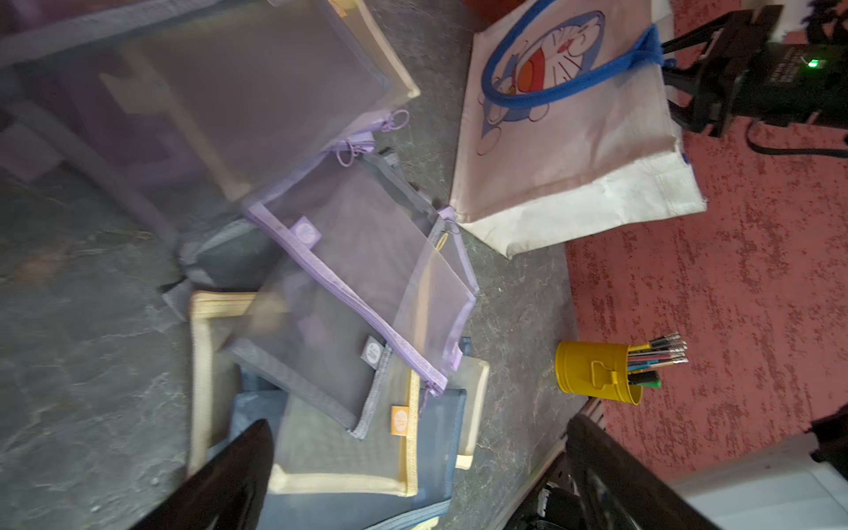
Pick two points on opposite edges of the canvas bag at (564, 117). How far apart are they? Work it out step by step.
Real size ≈ 24.3 cm
Edge pixels: (458, 143), (664, 94)
Apparent size = √((664 - 458)² + (143 - 94)²) = 212 px
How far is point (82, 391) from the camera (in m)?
0.17
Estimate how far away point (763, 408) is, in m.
0.50
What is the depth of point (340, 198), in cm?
29.2
